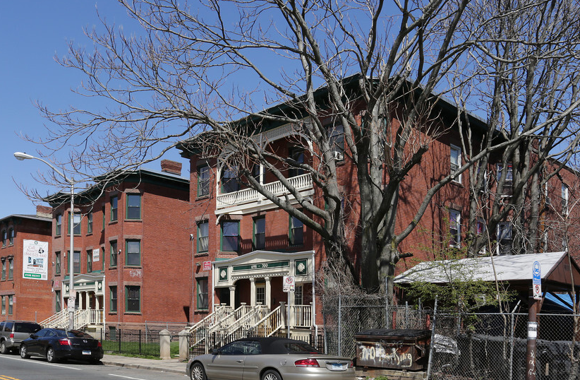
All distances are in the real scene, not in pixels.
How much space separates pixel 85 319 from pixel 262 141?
26.7 m

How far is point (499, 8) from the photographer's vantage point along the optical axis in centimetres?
2165

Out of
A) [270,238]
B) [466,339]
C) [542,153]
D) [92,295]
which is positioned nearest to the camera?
[466,339]

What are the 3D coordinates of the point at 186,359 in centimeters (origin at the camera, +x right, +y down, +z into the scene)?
(-401, 655, 2460)

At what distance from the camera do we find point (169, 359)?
25.1m

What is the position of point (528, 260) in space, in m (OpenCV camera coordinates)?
(7.86, 2.32, 21.13)

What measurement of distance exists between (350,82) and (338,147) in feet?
9.17

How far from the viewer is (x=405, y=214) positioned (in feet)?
90.2

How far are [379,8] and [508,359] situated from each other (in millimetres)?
10444

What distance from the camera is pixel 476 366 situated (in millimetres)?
16679

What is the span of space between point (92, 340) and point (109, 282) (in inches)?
714

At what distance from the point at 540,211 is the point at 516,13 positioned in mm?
13087

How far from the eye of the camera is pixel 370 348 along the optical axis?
60.7ft

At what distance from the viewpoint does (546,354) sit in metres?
15.4

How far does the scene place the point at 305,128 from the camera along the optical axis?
23814 millimetres

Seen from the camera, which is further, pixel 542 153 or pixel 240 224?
pixel 240 224

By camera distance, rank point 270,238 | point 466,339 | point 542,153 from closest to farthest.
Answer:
point 466,339 → point 542,153 → point 270,238

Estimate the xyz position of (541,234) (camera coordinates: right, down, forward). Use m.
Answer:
(11.82, 2.08, 30.12)

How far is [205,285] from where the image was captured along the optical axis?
34893 mm

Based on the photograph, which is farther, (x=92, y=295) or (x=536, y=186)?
(x=92, y=295)

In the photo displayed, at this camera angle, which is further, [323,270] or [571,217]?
[571,217]

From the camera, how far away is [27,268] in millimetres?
38521

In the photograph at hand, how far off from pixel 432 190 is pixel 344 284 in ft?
16.5
